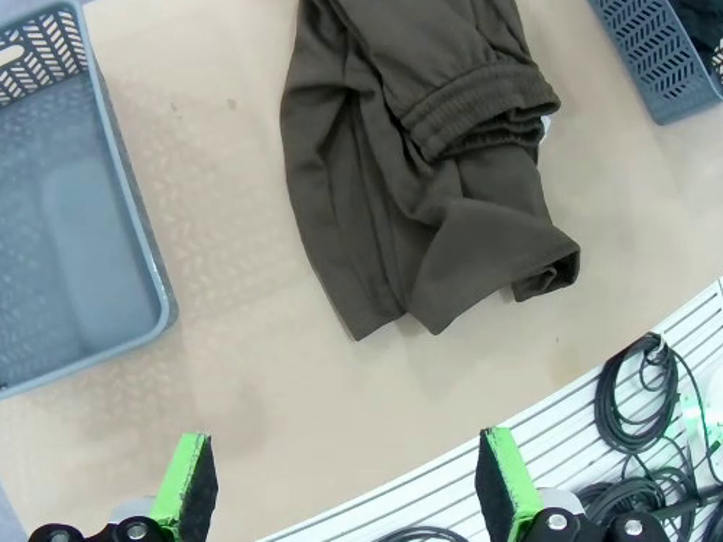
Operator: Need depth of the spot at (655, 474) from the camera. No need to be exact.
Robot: 0.71 meters.
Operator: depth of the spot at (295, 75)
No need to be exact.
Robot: 0.48 meters.
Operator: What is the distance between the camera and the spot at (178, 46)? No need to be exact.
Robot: 0.49 meters.
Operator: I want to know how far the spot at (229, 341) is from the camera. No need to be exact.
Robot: 0.47 meters.
